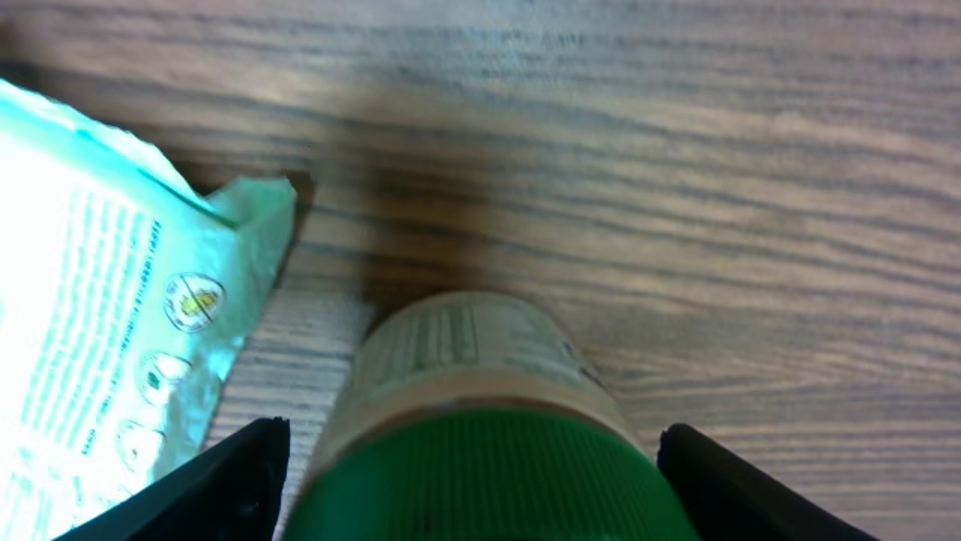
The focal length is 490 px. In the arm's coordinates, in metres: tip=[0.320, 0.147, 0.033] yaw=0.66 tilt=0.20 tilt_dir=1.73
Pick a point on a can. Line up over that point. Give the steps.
Can: pixel (478, 448)
Going straight down, the gripper lands at: (462, 359)
Offset right in the image ≈ -0.003 m
Offset up in the image ≈ 0.019 m, ignoring height (the point only appears below the landing spot because of the viewpoint)
Image right, in the arm's axes = (cos(yaw), sin(yaw)) = (cos(0.66), sin(0.66)) = (0.790, 0.613)
Image up, in the arm's axes = (-sin(yaw), cos(yaw)) = (-0.613, 0.790)
Move = offset right · image right + offset up · image up = -0.003 · (0.790, 0.613) + 0.019 · (-0.613, 0.790) = (-0.014, 0.013) m
Target = tip + move = (0.320, 0.147) + (-0.014, 0.013) = (0.306, 0.160) m
Length of the move = √((-0.014)² + 0.013²) = 0.019 m
Lined up to begin with (within 0.02 m)? 0.019 < 0.02, so yes
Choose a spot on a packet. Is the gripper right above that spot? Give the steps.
Packet: pixel (138, 262)
Going straight down, the gripper lands at: (462, 359)
Offset right in the image ≈ -0.066 m
Offset up in the image ≈ 0.034 m
Image right, in the arm's axes = (cos(yaw), sin(yaw)) = (cos(0.66), sin(0.66)) = (0.790, 0.613)
Image up, in the arm's axes = (-sin(yaw), cos(yaw)) = (-0.613, 0.790)
Move = offset right · image right + offset up · image up = -0.066 · (0.790, 0.613) + 0.034 · (-0.613, 0.790) = (-0.073, -0.014) m
Target = tip + move = (0.320, 0.147) + (-0.073, -0.014) = (0.247, 0.133) m
Length of the move = √((-0.073)² + (-0.014)²) = 0.074 m
Lined up (within 0.02 m)? 0.074 ≥ 0.02, so no
